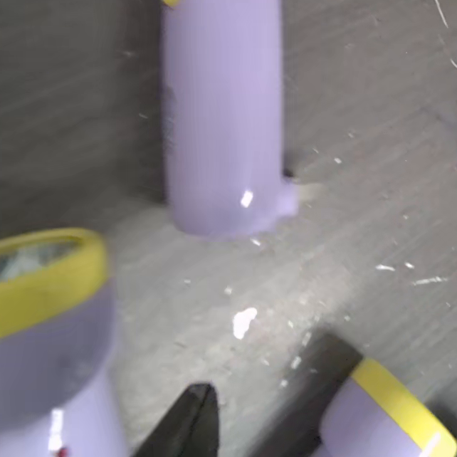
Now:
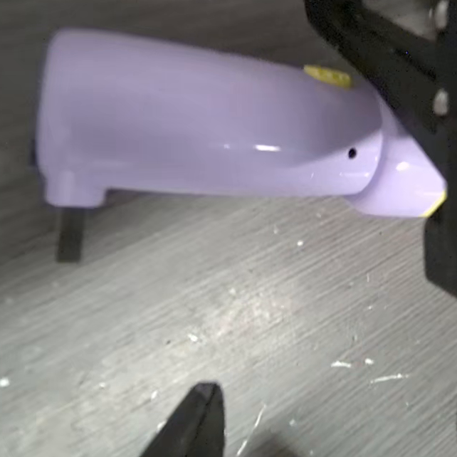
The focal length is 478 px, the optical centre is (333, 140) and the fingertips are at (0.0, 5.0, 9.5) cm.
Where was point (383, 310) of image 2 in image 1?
[417, 219]
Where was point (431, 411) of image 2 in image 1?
out of view
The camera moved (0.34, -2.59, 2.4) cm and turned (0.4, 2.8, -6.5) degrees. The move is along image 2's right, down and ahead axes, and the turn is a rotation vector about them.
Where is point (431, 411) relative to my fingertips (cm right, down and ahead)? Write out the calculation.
In image 1: out of view, so can't triangulate
Estimated depth ≈ 21.2 cm
Right of the camera ≈ 4.3 cm
Down from the camera ≈ 11.3 cm
Offset = (right, down, depth) - fingertips = (4.3, 11.3, 21.2) - (0.0, 5.0, 9.5) = (4.3, 6.3, 11.7) cm
If I closed now, would that point be between the fingertips? no
